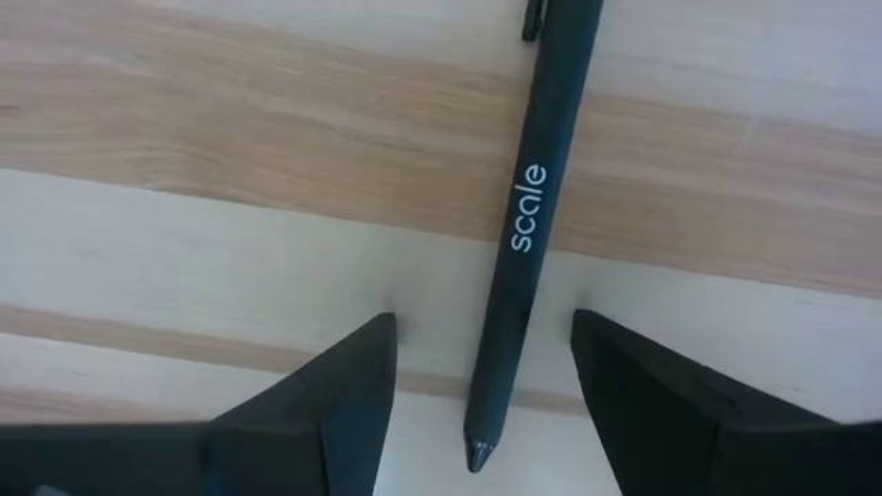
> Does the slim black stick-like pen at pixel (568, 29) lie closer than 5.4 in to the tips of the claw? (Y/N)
Y
